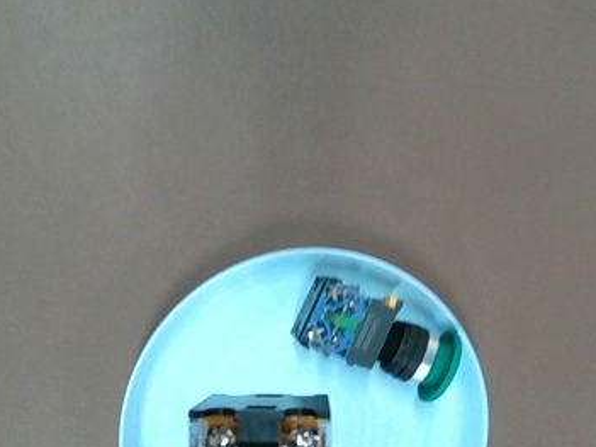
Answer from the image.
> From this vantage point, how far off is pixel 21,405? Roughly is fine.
305 mm
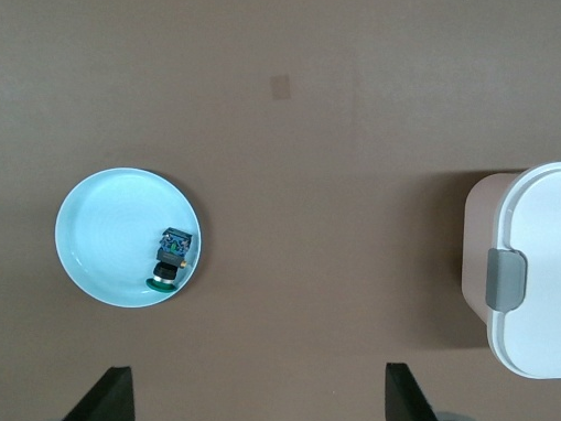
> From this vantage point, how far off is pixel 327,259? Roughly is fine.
577 mm
